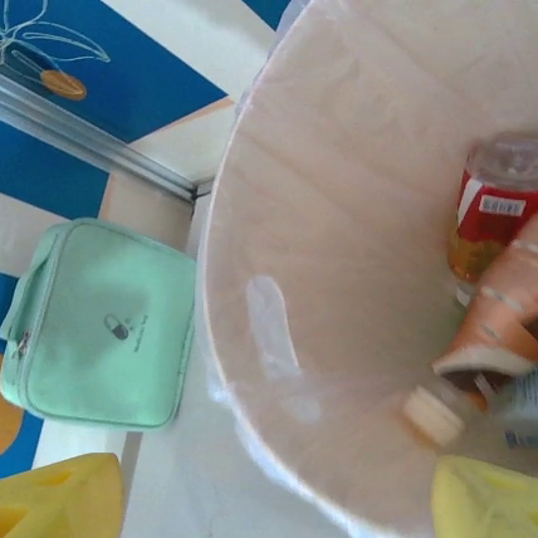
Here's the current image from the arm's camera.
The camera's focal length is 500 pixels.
Tell me whether the jaws would still fall short of the bin @ (329,308) once pushed 30 centimetres along their axis. Answer: no
left/right distance from the fingertips to the bin @ (329,308)
Report lengths in centimeters. Reply in plain English. Answer: Best guess: 3.3 centimetres right.
